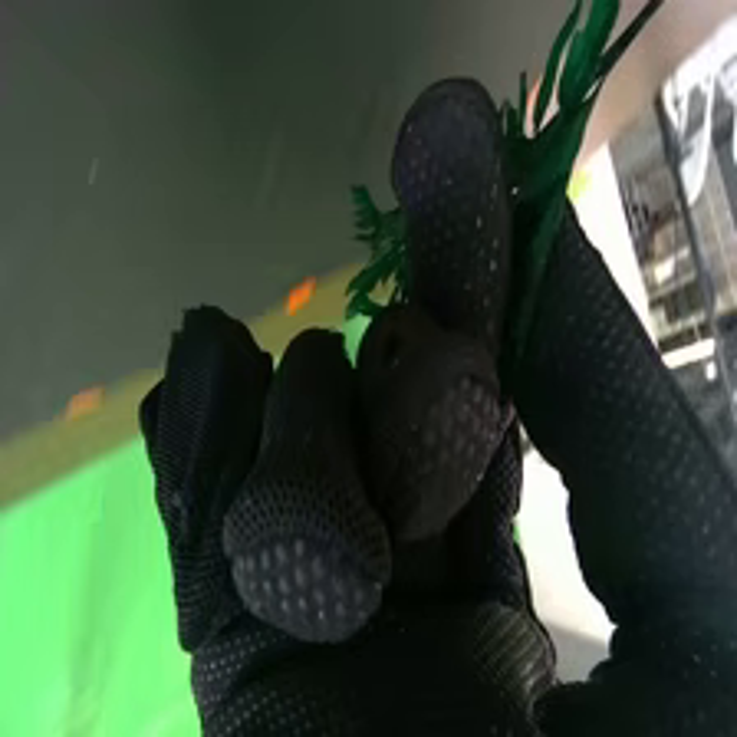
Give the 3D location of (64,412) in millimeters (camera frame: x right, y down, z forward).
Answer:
(-202, 17, 242)

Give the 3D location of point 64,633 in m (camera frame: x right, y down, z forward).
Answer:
(-0.780, 0.382, 0.933)

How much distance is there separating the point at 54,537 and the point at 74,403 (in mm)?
997

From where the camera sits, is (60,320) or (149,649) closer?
(60,320)

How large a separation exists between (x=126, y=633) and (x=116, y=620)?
0.032 meters

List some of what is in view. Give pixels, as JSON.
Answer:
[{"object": "green feathery sprig", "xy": [564, 133]}]

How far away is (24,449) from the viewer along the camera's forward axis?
24.9 cm

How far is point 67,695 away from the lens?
0.913 m

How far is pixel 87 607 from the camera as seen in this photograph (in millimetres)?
950

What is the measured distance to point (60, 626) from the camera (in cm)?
93.5

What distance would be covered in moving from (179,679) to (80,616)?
0.261 meters

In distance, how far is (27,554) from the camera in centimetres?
95.1

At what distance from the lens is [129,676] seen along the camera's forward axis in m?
0.947

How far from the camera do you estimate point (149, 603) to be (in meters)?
0.979

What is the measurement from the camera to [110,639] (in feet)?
3.103

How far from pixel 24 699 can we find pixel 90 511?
26.9cm

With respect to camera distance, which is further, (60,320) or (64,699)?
(64,699)
